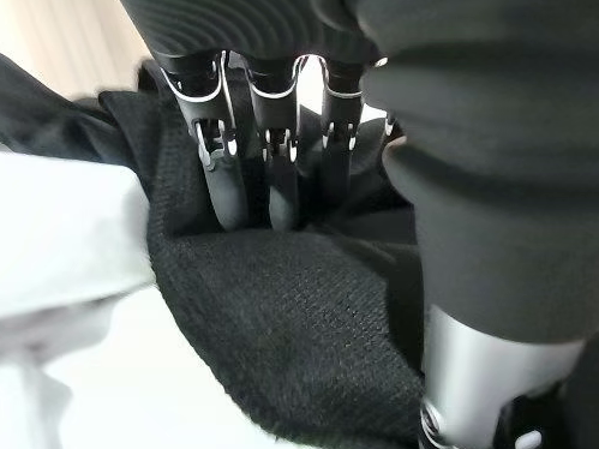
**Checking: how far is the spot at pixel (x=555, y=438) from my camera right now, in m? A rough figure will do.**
0.07 metres

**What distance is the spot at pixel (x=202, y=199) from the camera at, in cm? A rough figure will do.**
13 centimetres

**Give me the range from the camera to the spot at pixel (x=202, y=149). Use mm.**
111 millimetres

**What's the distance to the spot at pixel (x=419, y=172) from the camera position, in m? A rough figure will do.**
0.05 metres

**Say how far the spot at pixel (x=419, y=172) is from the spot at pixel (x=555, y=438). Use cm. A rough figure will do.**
6 centimetres

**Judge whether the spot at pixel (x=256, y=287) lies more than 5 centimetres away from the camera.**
yes

